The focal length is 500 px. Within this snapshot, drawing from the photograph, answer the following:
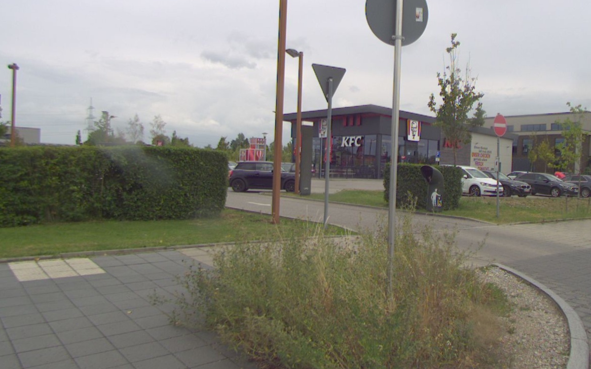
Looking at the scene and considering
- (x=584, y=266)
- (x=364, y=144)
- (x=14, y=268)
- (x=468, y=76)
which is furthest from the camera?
(x=364, y=144)

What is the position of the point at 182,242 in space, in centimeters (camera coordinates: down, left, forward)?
(86, 172, 793)

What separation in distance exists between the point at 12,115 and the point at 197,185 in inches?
772

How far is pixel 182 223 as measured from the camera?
1009 centimetres

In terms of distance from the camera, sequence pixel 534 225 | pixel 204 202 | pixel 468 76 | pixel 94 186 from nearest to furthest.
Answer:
pixel 94 186
pixel 204 202
pixel 534 225
pixel 468 76

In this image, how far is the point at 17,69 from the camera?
87.5ft

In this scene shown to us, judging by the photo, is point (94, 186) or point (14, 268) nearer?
point (14, 268)

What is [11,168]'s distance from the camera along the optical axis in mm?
9481

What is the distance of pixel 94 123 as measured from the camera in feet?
188

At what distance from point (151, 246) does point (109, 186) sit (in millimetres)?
3512

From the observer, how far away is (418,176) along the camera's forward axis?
51.9 feet

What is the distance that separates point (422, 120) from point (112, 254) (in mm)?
45050

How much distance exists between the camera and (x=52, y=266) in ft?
20.5

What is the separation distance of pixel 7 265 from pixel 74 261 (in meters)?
0.70

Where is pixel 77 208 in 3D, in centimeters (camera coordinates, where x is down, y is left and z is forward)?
(43, 411, 991)

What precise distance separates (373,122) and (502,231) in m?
35.9

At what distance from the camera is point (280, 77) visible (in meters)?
11.4

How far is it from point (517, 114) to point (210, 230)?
7438 cm

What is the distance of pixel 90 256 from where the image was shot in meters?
6.83

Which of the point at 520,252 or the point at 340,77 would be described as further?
the point at 340,77

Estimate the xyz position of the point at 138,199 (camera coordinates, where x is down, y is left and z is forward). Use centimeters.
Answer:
(29, 320, 1063)

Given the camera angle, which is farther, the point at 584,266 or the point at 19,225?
the point at 19,225

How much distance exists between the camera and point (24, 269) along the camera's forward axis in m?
6.10
